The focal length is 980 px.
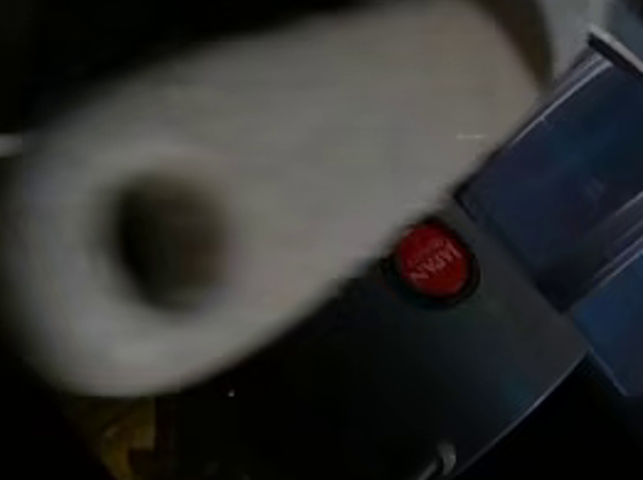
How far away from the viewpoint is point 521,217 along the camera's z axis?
62.3 centimetres

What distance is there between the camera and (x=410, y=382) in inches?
17.04

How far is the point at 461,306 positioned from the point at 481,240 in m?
0.044

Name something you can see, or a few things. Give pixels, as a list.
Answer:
- blurred handle [277, 144]

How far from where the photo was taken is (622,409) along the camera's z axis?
0.605 meters

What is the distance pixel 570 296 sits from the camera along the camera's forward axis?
60.9cm

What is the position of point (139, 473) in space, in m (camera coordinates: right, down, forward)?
(-0.091, 0.119, 0.506)

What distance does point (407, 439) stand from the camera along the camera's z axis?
0.432m

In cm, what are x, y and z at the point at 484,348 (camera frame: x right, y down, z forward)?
(7.4, 4.9, 43.7)

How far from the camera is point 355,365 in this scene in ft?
1.447

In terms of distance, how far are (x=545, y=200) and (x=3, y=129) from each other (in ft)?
1.029

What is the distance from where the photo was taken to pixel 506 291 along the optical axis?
459mm

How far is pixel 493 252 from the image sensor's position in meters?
0.472

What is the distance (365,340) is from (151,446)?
5.85 inches

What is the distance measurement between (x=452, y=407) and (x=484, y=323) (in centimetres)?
4.3
